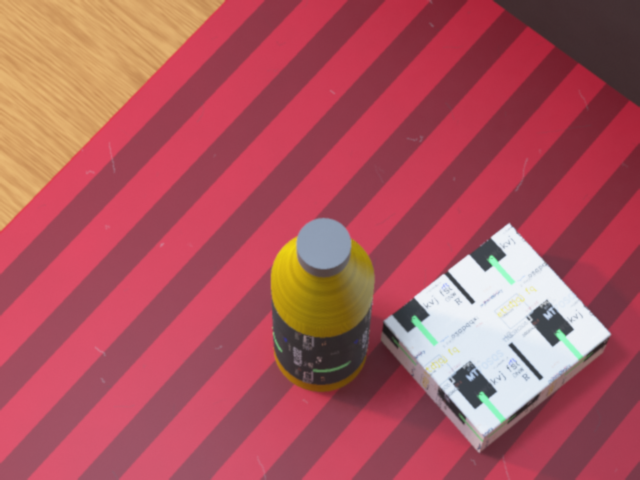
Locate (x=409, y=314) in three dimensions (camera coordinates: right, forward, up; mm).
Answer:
(55, 1194, -46)

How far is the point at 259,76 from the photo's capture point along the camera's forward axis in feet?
4.249

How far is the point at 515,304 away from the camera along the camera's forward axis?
119.7 cm

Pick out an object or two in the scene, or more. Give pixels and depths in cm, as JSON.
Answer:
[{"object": "box", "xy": [494, 337], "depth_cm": 118.9}]

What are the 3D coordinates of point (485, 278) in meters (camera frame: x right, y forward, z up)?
(0.103, 1.203, -0.024)

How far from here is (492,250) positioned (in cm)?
121.0

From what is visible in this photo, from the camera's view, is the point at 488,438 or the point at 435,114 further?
the point at 435,114

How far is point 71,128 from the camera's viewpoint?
2.181 meters

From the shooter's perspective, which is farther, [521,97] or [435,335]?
[521,97]

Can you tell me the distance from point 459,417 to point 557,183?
0.182m

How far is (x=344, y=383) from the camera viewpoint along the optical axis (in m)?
1.211

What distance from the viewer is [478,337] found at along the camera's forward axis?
118.9 cm

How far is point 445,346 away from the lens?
1186 millimetres

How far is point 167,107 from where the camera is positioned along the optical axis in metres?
1.286

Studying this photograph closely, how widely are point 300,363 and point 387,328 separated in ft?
0.206

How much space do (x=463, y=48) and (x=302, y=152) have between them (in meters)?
0.134

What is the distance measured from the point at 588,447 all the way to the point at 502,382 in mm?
74
